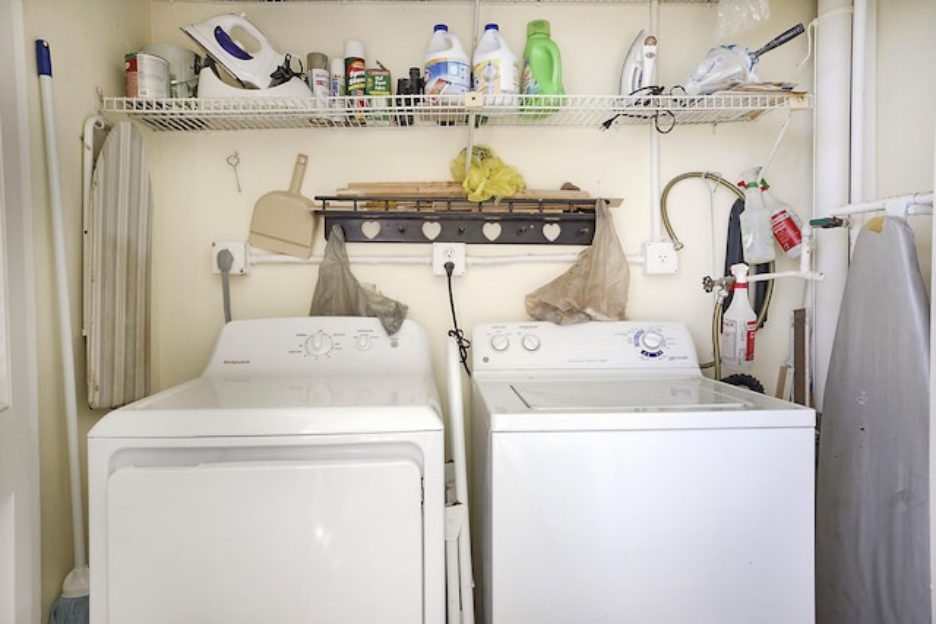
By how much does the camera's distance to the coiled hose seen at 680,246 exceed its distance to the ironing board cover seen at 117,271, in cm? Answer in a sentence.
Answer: The additional distance from the camera to the coiled hose seen at 680,246, beyond the ironing board cover seen at 117,271, is 29cm.
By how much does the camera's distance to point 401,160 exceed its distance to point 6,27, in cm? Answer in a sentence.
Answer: The additional distance from the camera to point 401,160, beyond point 6,27, is 51cm.
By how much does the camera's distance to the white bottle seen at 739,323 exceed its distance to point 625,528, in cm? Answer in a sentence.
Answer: The additional distance from the camera to the white bottle seen at 739,323, beyond point 625,528, is 46cm.
